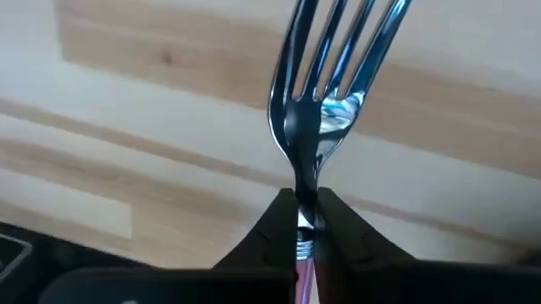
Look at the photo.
Operator: Note to self: check how much farther the light wooden table at pixel (143, 97) is from the camera than the spot at (459, 69).
Robot: 2.4 cm
Operator: What's the camera's distance to the spot at (16, 61)?
A. 31.2 cm
B. 16.0 cm
Robot: B. 16.0 cm
Operator: How far is the spot at (278, 181) from where the picture was taken?
A. 25.7 cm
B. 17.3 cm
Robot: B. 17.3 cm
Operator: How much distance separates the camera from the spot at (273, 167)?
A. 16.9 cm
B. 8.3 cm
C. 34.4 cm
D. 70.2 cm
Robot: A. 16.9 cm
Operator: I need the actual distance from the spot at (51, 180) to the light wooden table at pixel (143, 97), not the on-screen one.
A. 13.9 cm
B. 21.4 cm
C. 9.0 cm
D. 32.9 cm
Robot: C. 9.0 cm
